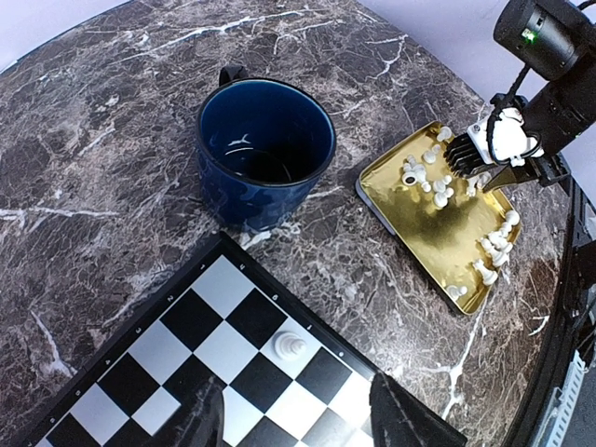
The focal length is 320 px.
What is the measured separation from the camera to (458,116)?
1.291 feet

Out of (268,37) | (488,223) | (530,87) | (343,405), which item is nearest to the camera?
(343,405)

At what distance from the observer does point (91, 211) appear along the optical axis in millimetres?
225

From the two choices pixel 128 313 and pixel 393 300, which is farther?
pixel 393 300

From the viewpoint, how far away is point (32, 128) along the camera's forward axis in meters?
0.23

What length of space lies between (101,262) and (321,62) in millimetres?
326

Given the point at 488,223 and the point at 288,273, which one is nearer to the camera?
the point at 288,273

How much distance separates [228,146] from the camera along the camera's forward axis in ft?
0.82

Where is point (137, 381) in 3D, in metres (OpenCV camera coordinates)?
(-0.100, 0.102, 0.175)

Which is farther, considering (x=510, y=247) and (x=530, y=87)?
(x=530, y=87)

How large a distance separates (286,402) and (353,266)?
124 mm

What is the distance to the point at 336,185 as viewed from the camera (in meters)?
0.29

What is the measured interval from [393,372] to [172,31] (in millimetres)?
436

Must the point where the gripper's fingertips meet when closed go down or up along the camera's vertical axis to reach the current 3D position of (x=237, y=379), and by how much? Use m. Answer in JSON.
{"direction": "down", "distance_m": 0.048}

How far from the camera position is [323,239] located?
26.6cm

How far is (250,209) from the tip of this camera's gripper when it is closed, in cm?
13.0

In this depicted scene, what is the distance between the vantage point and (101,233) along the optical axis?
0.22 m

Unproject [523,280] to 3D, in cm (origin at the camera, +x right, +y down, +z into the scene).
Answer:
(28.2, 6.8, 31.1)

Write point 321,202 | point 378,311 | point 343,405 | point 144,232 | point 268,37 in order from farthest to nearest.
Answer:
point 268,37 > point 321,202 > point 378,311 > point 144,232 > point 343,405

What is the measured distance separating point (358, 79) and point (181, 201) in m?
0.26

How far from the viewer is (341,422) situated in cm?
19.5

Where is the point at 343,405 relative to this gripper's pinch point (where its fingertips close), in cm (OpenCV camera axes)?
(3.5, 7.5, 10.8)

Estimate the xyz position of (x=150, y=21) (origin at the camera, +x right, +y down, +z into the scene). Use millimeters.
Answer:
(-178, -259, 325)

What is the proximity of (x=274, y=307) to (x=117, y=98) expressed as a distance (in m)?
0.25

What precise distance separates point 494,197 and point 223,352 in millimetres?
349

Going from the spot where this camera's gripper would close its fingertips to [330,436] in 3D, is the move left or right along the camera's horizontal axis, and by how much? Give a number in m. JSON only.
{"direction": "right", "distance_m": 0.026}

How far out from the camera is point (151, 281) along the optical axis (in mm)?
218
